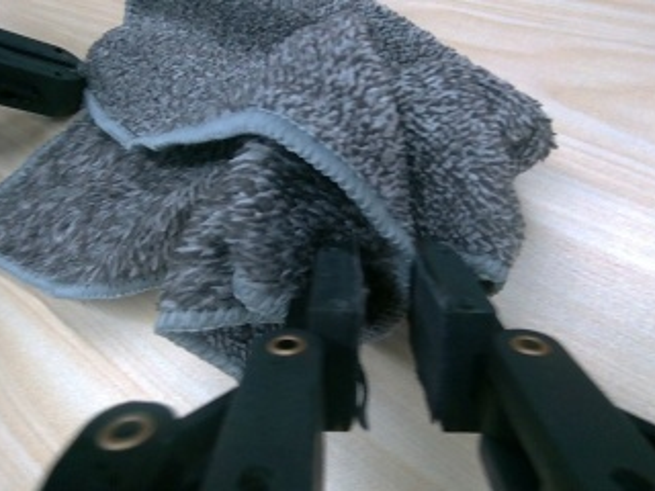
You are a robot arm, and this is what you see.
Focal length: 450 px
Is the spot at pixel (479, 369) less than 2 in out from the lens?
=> No
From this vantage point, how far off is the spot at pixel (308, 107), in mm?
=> It's roughly 93 mm from the lens.
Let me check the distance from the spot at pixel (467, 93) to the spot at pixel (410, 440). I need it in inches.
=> Around 3.6 in.
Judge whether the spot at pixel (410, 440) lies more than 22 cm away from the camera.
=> No
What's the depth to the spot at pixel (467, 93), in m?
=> The camera is 0.107 m from the spot at pixel (467, 93).
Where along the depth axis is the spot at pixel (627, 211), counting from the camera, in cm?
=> Its depth is about 13.3 cm.
